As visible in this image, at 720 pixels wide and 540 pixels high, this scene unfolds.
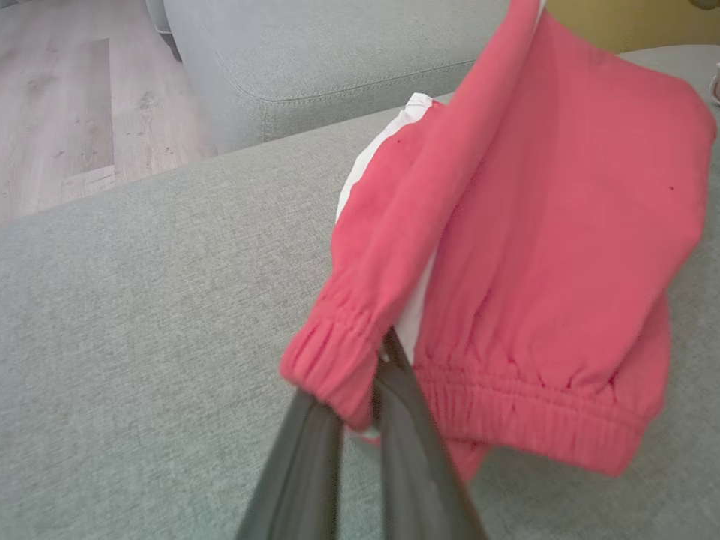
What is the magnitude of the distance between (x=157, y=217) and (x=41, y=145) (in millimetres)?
1174

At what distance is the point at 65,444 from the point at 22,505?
23mm

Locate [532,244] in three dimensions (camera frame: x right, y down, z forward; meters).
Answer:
(0.072, -0.011, 0.153)

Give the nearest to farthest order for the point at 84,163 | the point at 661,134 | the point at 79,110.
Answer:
the point at 661,134, the point at 84,163, the point at 79,110

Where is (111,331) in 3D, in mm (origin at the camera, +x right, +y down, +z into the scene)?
(-117, 29, 167)

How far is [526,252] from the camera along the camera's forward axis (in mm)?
151

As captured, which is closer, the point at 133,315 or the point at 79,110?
the point at 133,315

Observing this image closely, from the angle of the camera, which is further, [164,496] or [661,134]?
[661,134]

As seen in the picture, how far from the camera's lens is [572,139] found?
0.593 ft

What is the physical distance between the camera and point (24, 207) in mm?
833

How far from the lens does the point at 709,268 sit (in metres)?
0.184

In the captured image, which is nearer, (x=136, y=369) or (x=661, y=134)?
(x=136, y=369)

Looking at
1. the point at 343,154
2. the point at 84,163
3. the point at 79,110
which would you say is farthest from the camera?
the point at 79,110

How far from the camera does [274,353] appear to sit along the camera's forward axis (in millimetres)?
157

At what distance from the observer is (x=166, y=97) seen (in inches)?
47.52

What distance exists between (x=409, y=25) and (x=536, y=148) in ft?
1.486

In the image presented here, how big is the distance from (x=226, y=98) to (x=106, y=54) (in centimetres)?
147.8

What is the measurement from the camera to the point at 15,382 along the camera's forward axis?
15.2cm

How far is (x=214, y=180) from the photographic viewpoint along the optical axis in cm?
24.9

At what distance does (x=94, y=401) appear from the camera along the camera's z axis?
14.5 centimetres

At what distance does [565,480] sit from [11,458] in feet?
0.683

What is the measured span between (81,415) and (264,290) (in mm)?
91

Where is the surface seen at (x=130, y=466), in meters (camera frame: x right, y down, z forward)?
(-0.085, 0.073, 0.129)
